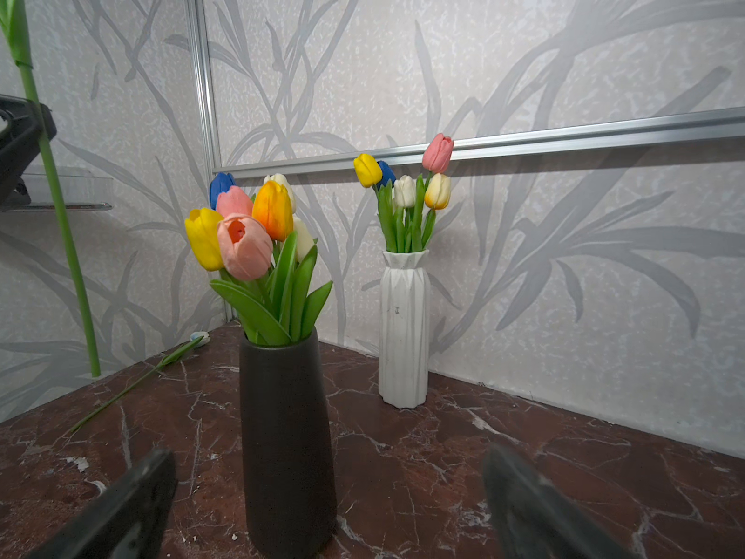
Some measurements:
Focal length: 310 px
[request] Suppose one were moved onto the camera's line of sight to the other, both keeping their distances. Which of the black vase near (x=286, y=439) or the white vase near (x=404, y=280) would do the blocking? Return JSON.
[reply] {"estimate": "the black vase"}
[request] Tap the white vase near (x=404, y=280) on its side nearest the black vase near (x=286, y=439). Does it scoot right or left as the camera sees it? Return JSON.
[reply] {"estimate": "right"}
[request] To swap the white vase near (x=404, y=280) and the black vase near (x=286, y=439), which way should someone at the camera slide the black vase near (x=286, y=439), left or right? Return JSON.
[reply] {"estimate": "right"}
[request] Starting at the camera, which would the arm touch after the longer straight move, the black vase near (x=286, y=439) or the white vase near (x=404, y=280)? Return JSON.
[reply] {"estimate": "the white vase"}
